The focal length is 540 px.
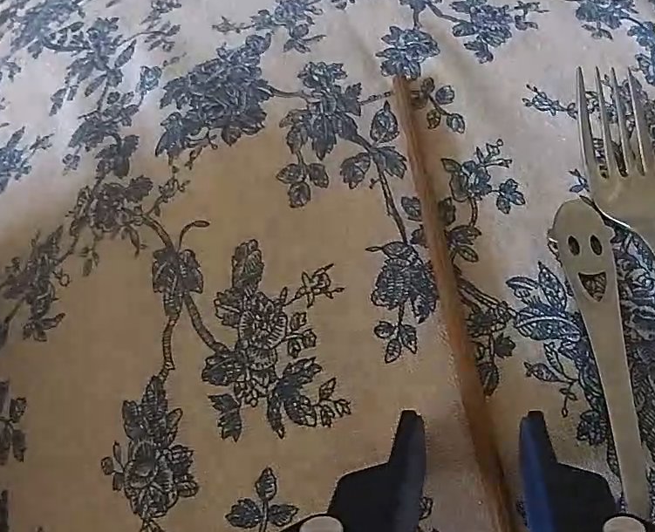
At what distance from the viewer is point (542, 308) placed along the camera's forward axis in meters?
0.139

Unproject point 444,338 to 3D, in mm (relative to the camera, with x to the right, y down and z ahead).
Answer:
(31, 20, 140)

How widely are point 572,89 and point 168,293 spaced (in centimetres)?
16.1

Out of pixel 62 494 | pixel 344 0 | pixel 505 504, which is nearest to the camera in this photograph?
pixel 505 504

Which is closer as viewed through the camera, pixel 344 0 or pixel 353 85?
pixel 353 85

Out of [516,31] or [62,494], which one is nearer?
[62,494]

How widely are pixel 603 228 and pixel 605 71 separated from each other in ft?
0.269

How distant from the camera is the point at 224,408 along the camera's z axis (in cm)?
14.3

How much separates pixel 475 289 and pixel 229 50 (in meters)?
0.159

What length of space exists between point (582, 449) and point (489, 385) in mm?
29

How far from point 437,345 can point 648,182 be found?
90mm

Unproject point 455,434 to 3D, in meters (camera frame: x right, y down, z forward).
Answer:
(0.031, 0.042, 0.126)

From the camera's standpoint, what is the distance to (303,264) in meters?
0.161

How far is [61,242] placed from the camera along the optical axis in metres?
0.188

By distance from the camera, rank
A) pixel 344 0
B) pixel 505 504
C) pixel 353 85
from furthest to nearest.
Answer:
pixel 344 0 → pixel 353 85 → pixel 505 504

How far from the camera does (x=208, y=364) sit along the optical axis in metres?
0.150

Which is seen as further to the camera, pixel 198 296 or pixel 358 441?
pixel 198 296

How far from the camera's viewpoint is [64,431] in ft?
0.487

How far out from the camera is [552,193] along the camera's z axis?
15.8cm

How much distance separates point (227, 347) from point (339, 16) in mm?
158

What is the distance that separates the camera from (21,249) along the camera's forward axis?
19.2cm

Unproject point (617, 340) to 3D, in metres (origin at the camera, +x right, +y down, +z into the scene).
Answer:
(0.076, 0.020, 0.126)

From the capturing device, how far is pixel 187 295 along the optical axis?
16.4cm
